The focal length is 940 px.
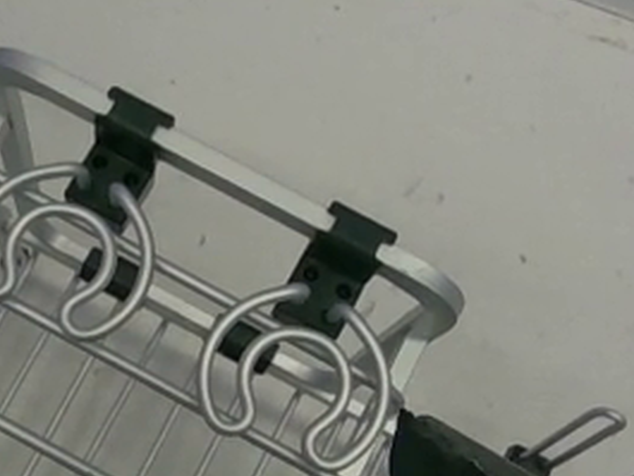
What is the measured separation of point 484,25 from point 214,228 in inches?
7.99

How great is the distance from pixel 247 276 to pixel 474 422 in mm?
141

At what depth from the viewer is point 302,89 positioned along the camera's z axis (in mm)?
541

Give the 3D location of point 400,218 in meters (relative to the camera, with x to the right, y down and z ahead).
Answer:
(0.044, -0.009, 0.527)

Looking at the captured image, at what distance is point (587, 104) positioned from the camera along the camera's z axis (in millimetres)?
571

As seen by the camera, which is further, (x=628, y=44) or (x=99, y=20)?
(x=628, y=44)

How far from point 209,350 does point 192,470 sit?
0.248 meters

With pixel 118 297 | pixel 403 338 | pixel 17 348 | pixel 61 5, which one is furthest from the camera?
pixel 61 5

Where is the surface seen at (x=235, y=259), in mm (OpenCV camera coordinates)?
(-44, 12, 502)

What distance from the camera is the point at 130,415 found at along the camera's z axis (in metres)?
0.465

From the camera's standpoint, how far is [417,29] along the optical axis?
0.566m

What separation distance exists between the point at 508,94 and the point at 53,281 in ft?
0.913

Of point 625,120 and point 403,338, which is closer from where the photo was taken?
point 403,338

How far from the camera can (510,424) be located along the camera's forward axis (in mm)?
502

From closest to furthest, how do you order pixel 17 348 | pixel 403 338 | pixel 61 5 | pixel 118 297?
pixel 118 297
pixel 403 338
pixel 17 348
pixel 61 5

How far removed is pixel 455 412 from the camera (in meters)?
0.498

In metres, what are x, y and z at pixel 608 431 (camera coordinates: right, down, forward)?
(0.148, 0.101, 0.503)

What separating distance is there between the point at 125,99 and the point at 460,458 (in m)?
0.163

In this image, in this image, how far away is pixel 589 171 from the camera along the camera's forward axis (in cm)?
55.7

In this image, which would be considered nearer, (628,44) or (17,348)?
(17,348)

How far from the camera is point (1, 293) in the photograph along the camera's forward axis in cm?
22.9

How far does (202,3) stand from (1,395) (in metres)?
0.251

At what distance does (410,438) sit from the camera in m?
0.138
